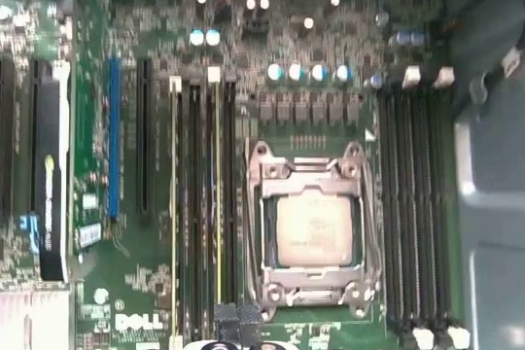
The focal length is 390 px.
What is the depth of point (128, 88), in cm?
22.7
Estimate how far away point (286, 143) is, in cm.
22.9
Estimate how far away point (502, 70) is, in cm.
20.1
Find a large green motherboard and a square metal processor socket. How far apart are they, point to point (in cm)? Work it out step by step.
Large green motherboard: at (173, 107), depth ≈ 20.3 cm
Square metal processor socket: at (314, 219), depth ≈ 22.0 cm
Offset across the image ≈ 9.9 cm
Depth offset = 22.0 − 20.3 = 1.7 cm
Straight-line distance = √(offset across the image² + depth offset²) = √(9.9² + 1.7²) = 10.0 cm
